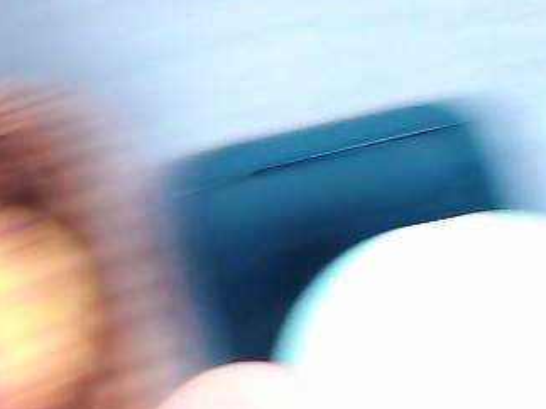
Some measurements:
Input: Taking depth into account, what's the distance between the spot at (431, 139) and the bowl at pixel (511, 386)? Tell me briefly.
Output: Somewhere around 117 mm.
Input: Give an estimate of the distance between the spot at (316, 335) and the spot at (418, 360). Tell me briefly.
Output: Straight line: 67 mm.
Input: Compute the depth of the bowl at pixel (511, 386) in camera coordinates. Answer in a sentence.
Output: That's 307 mm.
